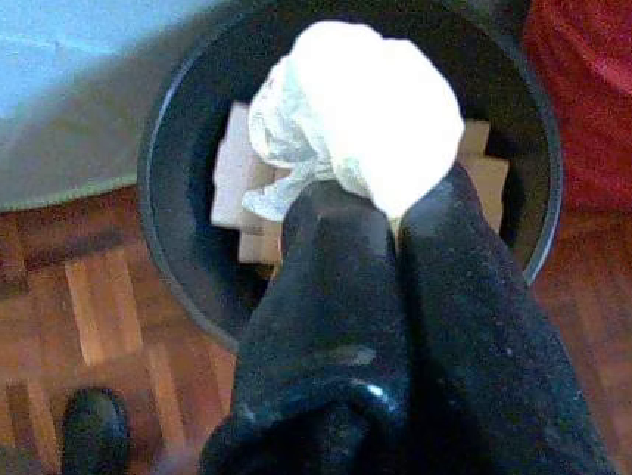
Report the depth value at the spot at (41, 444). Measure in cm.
Approximately 69 centimeters
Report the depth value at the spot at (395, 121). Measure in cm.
Approximately 7 centimeters
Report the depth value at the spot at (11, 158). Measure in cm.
Approximately 60 centimeters
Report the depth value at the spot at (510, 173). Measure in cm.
Approximately 45 centimeters
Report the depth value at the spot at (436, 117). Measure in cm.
Approximately 8 centimeters
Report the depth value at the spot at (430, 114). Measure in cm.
Approximately 8 centimeters
